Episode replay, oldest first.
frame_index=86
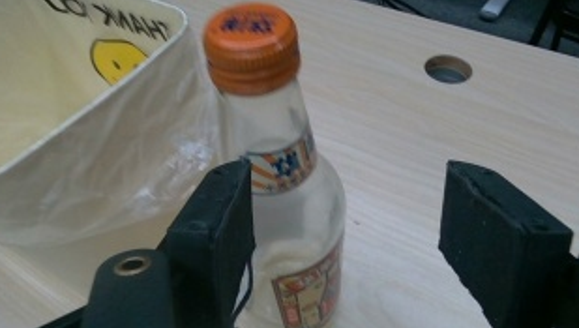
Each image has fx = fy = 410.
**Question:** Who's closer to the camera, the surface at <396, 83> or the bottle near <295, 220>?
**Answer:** The bottle near <295, 220> is nearer the lens.

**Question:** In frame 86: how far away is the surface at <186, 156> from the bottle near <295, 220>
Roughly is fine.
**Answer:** Around 12 cm, point to point.

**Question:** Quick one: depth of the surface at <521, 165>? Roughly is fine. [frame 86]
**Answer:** Roughly 33 cm from the viewpoint.

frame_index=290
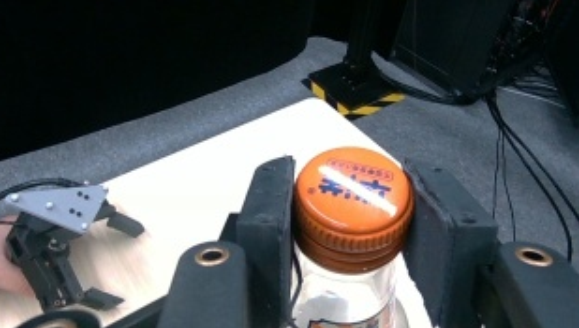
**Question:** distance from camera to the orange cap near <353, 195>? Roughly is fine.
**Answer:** Estimated at 9 cm.

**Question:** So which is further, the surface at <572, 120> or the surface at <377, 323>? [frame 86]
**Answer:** It's the surface at <572, 120>.

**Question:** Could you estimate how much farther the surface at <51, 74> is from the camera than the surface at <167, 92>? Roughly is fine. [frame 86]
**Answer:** Roughly 10 cm.

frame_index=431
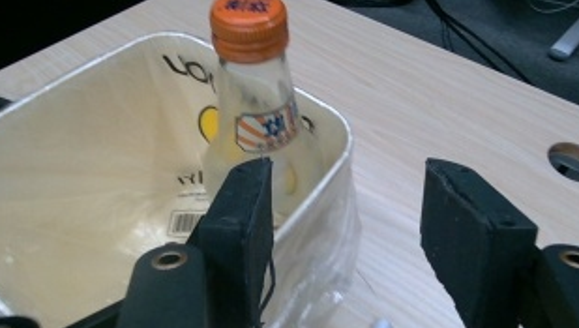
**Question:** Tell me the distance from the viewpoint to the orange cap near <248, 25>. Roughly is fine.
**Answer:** It's about 14 cm away.

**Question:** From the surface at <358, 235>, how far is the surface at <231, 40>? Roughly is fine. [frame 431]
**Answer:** About 13 cm, straight-line.

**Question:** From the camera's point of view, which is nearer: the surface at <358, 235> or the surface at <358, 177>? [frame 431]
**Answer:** I'd say the surface at <358, 235>.

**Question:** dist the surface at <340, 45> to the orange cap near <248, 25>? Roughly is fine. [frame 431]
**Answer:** Approximately 37 cm.

